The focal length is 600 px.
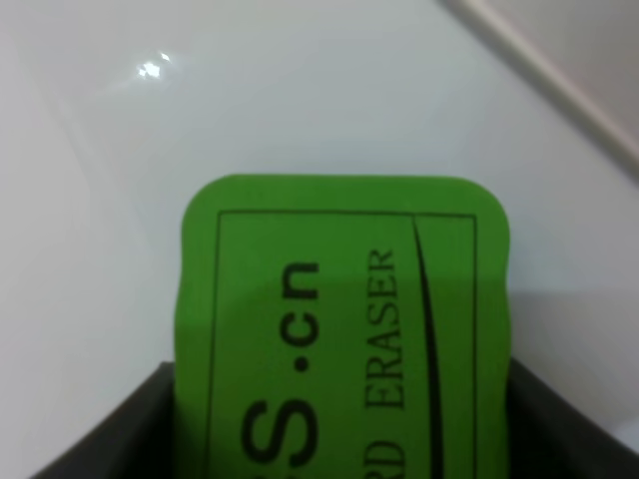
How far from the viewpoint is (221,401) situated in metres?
0.089

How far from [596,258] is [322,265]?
0.218 feet

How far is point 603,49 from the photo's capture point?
126 mm

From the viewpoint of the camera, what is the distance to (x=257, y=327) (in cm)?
9.0

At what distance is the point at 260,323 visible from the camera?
90 millimetres

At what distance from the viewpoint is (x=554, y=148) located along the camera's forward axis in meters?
0.126

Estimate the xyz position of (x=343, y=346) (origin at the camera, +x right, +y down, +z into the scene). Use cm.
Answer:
(0.4, 1.5, 8.9)

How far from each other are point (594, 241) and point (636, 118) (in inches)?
1.05

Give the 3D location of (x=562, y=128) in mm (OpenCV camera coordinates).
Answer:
(51, -24, 126)

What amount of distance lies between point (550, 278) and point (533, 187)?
0.019 metres

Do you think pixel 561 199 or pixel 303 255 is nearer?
pixel 303 255

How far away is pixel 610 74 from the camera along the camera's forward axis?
125mm

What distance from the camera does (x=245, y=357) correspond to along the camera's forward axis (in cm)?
8.9

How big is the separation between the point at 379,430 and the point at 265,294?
26 mm

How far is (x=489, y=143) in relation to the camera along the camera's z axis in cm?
12.6

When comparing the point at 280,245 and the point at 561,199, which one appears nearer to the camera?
the point at 280,245

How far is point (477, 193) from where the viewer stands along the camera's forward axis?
0.092m

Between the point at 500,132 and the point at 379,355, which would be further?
the point at 500,132

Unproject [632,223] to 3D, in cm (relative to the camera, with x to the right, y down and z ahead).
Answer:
(6.5, -0.4, 12.5)
